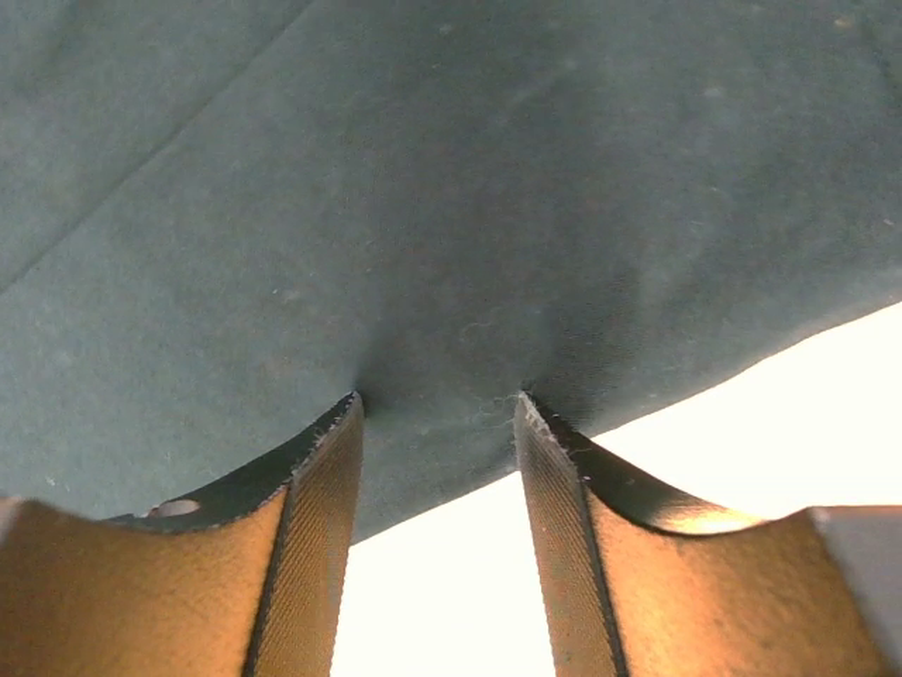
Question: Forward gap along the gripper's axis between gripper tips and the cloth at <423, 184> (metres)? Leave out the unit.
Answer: 0.027

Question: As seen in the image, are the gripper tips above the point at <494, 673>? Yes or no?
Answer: Yes

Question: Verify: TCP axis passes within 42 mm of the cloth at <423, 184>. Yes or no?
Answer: No

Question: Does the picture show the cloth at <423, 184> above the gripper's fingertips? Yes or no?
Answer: Yes

